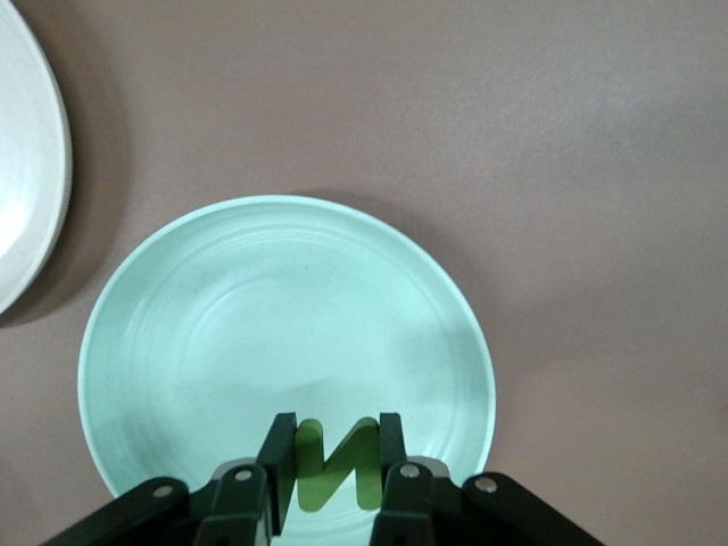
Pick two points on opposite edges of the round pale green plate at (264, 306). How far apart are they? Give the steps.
Real size ≈ 18.7 cm
Opposite edges: (83, 349), (483, 334)
Size in the image = √((483 - 83)² + (349 - 334)²) = 400 px
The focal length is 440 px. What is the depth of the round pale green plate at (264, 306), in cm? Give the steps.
Depth = focal length × real size / size in the image = 440 × 18.7 / 400 = 20.6 cm
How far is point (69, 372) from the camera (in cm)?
24.0
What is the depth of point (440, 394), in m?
0.222
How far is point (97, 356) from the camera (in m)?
0.211
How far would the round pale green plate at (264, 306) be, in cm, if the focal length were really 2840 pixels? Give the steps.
Depth = focal length × real size / size in the image = 2840 × 18.7 / 400 = 132.8 cm
